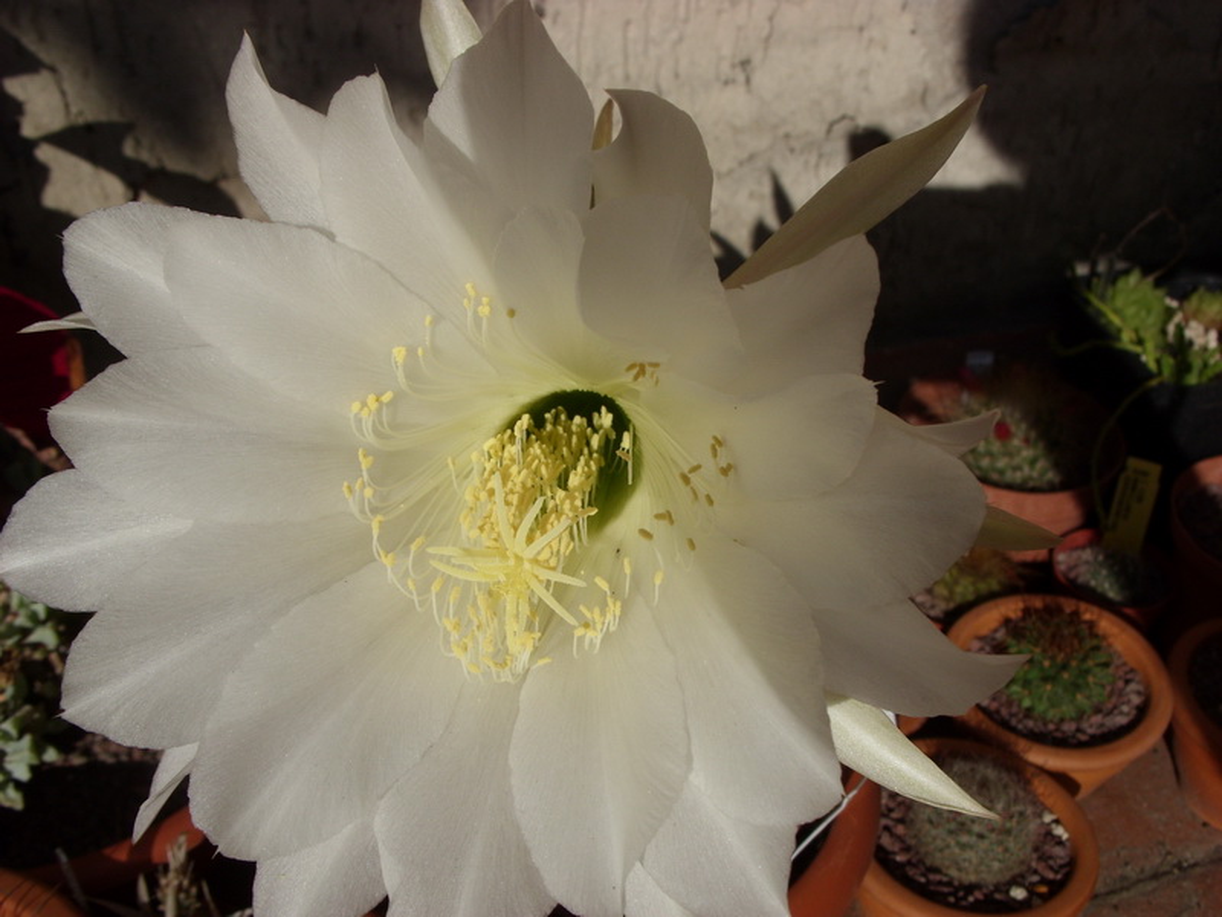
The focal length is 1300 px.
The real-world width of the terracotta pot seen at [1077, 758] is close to 8.4 cm.
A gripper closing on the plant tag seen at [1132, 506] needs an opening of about 1.7 cm.
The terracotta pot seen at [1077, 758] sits 47.0 cm from the camera.
